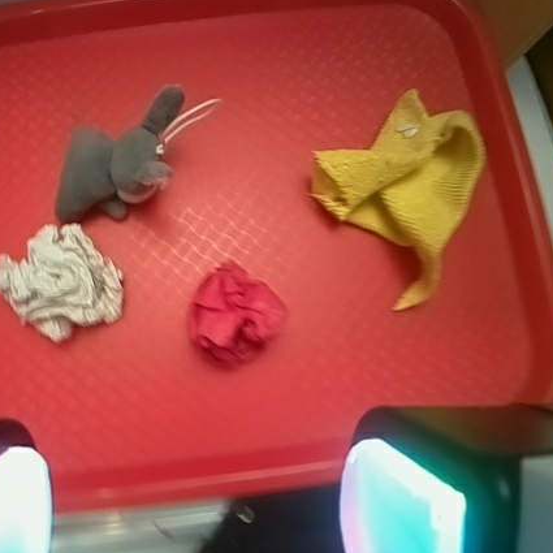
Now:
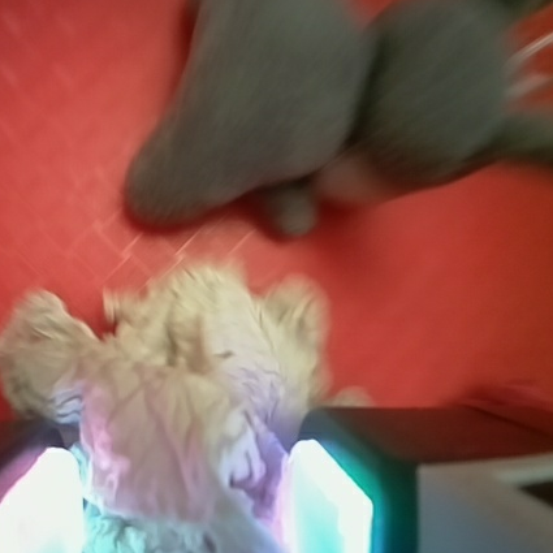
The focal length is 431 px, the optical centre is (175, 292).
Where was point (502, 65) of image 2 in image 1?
[144, 149]
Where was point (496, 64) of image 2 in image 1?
[141, 149]
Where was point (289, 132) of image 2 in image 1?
[88, 184]
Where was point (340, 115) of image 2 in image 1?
[102, 176]
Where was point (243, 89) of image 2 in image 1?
[71, 174]
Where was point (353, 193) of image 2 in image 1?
[126, 198]
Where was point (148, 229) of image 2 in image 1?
[66, 225]
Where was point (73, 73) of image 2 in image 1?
[32, 173]
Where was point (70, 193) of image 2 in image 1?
[36, 217]
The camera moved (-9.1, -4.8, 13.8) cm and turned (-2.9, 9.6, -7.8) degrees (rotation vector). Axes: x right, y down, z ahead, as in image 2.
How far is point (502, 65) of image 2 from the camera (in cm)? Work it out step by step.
Same point in image 1: (144, 149)
Lens distortion: too large to triangulate
Depth ≈ 6.3 cm
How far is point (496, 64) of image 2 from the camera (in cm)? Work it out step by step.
Same point in image 1: (141, 149)
Lens distortion: too large to triangulate
Depth ≈ 6.2 cm
